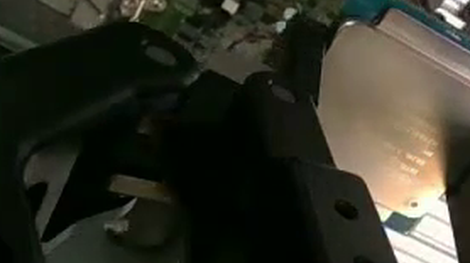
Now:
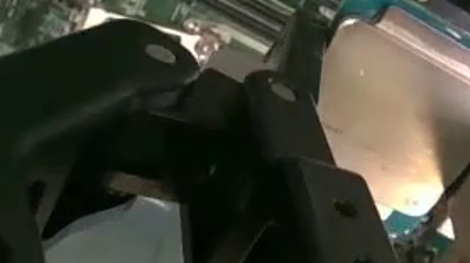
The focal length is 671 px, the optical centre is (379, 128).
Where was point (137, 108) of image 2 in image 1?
on the gripper
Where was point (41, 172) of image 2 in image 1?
on the gripper
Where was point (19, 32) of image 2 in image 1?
out of view
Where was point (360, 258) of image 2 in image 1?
on the gripper
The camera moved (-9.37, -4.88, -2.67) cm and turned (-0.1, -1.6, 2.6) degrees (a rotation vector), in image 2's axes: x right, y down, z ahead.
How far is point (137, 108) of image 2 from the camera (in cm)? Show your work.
In image 1: it moves with the camera, so can't triangulate
Depth by eye ≈ 9.6 cm
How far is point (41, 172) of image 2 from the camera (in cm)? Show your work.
In image 1: it moves with the camera, so can't triangulate
Depth by eye ≈ 8.1 cm
